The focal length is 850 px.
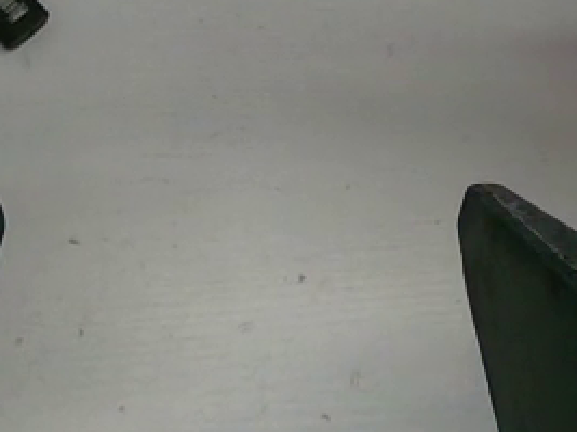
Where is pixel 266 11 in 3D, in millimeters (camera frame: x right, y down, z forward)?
(-10, -95, 388)

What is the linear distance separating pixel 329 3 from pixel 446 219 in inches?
4.51

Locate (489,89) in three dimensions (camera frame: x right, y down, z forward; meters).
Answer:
(0.096, -0.061, 0.405)

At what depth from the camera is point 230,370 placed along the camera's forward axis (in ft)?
1.130

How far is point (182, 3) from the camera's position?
1.244 ft

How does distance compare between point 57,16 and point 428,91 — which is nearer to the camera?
point 57,16

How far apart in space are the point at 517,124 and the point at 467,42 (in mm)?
46

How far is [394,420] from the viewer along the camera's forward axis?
355 mm

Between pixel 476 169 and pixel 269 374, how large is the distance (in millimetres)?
134

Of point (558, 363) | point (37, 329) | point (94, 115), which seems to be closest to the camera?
point (558, 363)

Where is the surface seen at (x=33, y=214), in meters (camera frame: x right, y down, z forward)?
(-0.103, -0.001, 0.341)

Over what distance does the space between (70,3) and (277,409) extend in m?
0.194

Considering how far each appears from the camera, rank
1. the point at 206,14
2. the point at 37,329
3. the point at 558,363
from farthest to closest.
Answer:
the point at 206,14 > the point at 37,329 > the point at 558,363

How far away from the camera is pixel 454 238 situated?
381mm

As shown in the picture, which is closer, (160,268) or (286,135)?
(160,268)

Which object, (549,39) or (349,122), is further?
(549,39)

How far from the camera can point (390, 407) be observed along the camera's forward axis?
0.356 metres

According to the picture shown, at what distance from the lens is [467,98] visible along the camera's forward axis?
40.1cm

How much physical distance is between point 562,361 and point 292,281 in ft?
0.840

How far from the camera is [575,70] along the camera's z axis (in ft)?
1.376

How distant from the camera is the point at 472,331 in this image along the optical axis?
1.221ft

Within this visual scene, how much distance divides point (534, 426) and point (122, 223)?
0.253 metres

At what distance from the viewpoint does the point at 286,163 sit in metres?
0.372
